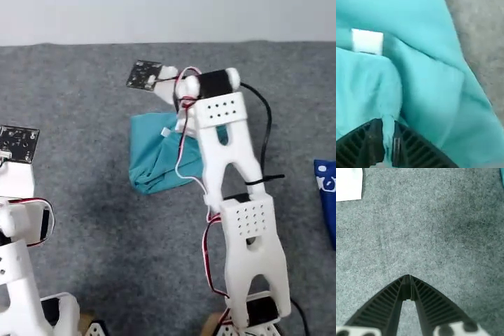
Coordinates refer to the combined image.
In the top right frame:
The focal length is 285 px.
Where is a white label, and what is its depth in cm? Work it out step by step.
Location: (368, 41)
Opposite edges: (351, 39), (382, 44)
Size in the image = sqrt((382 - 351)^2 + (44 - 39)^2) = 31 px
Physical size ≈ 1.6 cm
Depth = focal length * physical size / size in the image = 285 * 1.6 / 31 = 14.7 cm
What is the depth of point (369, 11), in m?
0.147
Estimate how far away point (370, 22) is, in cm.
14.9
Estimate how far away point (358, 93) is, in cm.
14.9
